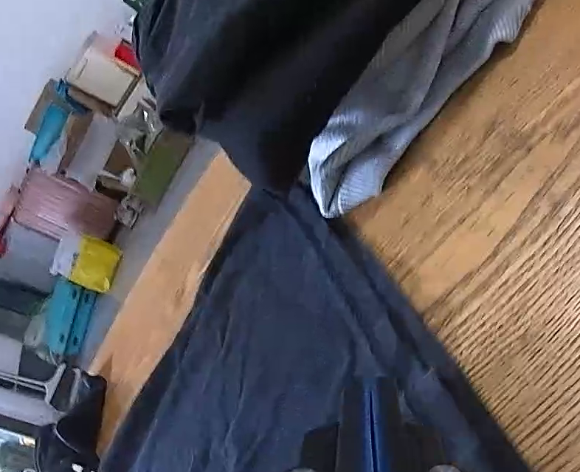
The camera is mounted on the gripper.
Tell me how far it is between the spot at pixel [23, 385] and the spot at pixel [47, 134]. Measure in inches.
Approximately 59.6 inches.
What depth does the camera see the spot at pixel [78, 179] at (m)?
2.230 meters.
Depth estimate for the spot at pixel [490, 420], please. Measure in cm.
About 17.6 centimeters.
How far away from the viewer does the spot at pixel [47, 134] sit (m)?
The depth is 2.086 meters.
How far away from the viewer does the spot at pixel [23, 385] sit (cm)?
The depth is 237.6 centimeters.
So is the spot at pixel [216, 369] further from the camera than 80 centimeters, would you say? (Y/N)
N
